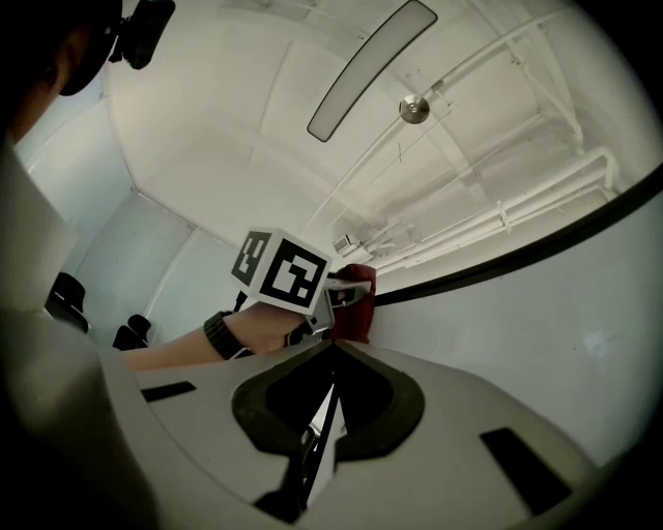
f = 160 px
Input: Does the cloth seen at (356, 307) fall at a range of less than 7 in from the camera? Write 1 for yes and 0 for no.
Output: 0
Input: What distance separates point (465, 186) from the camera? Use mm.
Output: 1518 mm
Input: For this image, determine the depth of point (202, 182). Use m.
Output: 1.652 m
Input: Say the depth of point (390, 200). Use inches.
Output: 88.6 in
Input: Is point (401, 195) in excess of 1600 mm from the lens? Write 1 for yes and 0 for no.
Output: 1
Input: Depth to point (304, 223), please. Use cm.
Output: 239.7 cm
